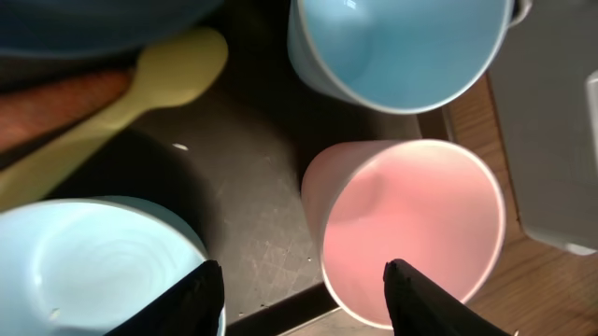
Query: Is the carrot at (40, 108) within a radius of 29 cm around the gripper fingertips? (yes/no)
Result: Yes.
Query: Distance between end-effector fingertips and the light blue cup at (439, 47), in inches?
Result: Straight-line range from the fingertips to the light blue cup at (439, 47): 4.1 in.
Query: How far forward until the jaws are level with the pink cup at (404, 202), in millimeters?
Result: Measured along the approach axis, the fingertips are short of the pink cup at (404, 202) by 70 mm.
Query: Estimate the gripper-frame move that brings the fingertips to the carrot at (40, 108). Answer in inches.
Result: In the end effector's own frame, reaching the carrot at (40, 108) takes a move of 4.7 in left, 1.4 in up and 2.5 in forward.
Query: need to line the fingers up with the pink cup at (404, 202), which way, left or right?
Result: Measured against the claw, the pink cup at (404, 202) lies right.
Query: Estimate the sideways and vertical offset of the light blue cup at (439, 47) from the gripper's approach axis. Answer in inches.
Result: To center the light blue cup at (439, 47) on the tool axis, the gripper moves 2.2 in right and 2.5 in up.
